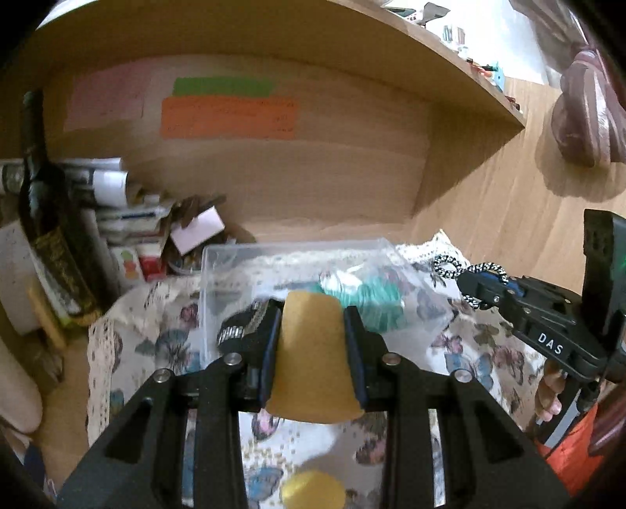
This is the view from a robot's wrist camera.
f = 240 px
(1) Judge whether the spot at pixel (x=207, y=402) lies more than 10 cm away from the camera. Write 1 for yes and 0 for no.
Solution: 0
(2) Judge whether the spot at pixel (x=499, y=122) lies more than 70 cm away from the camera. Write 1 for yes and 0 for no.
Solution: 0
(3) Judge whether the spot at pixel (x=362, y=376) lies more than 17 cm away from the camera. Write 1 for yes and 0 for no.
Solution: 0
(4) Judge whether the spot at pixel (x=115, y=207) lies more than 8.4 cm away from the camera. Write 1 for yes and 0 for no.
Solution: 1
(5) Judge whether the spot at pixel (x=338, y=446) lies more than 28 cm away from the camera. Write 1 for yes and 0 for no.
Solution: 0
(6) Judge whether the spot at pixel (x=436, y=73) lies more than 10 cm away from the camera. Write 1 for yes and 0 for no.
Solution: 1
